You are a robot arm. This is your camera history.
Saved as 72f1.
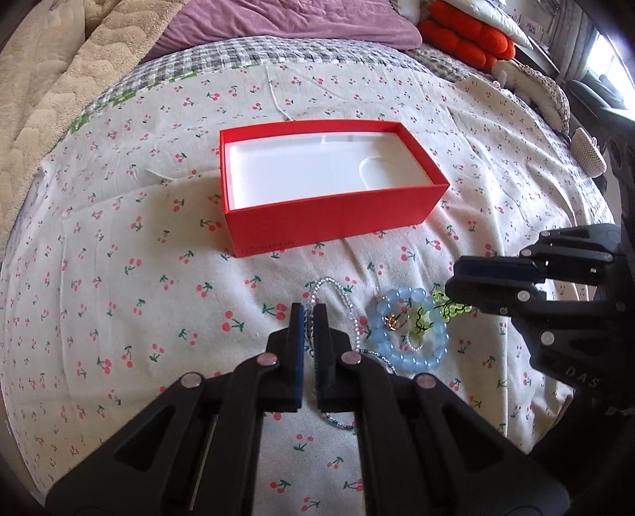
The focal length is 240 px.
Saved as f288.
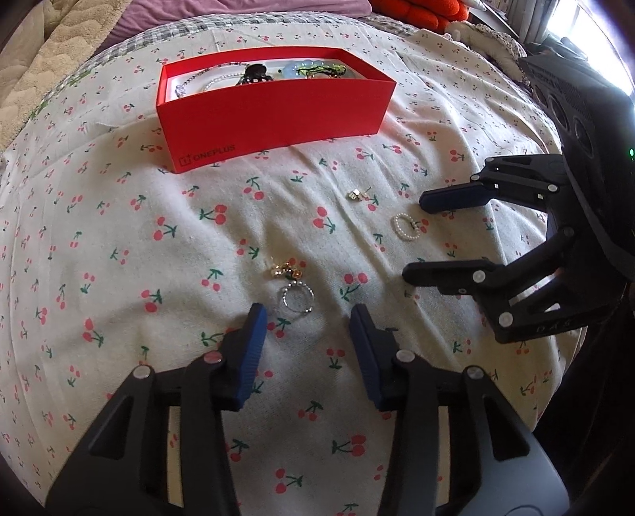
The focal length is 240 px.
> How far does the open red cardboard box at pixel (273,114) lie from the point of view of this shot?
about 5.7 inches
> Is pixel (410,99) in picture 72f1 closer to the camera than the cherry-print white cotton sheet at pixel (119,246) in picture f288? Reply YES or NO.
NO
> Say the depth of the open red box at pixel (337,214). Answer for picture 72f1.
about 6.7 inches
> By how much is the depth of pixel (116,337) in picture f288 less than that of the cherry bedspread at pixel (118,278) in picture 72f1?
2.6 inches
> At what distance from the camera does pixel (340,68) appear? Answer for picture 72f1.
about 12.5 inches
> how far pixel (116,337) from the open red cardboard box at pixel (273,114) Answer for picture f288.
about 6.5 inches
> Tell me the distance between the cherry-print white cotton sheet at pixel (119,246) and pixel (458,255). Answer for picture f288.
about 8.7 inches
